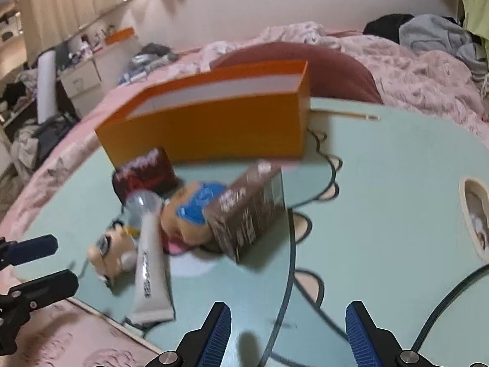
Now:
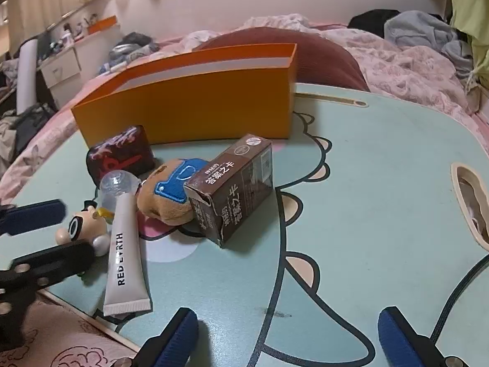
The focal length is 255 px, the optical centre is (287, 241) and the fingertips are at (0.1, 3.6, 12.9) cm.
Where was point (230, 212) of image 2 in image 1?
[244, 233]
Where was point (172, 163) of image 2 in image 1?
[192, 187]
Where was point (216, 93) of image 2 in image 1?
[231, 118]
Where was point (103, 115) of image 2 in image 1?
[125, 135]
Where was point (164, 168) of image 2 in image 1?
[185, 192]
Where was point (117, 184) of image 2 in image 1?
[143, 204]
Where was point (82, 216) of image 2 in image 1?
[111, 235]
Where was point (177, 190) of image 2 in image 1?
[197, 213]
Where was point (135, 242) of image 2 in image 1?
[160, 258]
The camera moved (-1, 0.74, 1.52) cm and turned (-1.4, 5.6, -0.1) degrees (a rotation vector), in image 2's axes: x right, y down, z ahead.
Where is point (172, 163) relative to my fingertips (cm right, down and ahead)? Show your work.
Same point in image 1: (192, 187)
Lens distortion: too large to triangulate
Depth by eye ≈ 14.5 cm
Right of the camera ≈ -7.3 cm
Down from the camera ≈ -4.9 cm
From the fingertips = (right, down, depth) - fingertips = (-7.3, -4.9, 14.5) - (0.1, 3.6, 12.9) = (-7.4, -8.5, 1.6) cm
Would the fingertips close on that exact spot? no
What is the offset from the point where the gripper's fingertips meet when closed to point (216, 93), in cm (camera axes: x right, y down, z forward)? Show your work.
Same point in image 1: (231, 118)
Lens distortion: too large to triangulate
Depth by eye ≈ 17.6 cm
Right of the camera ≈ -5.7 cm
Down from the camera ≈ -11.9 cm
From the fingertips = (right, down, depth) - fingertips = (-5.7, -11.9, 17.6) - (0.1, 3.6, 12.9) = (-5.8, -15.5, 4.7) cm
Would the fingertips close on that exact spot? no
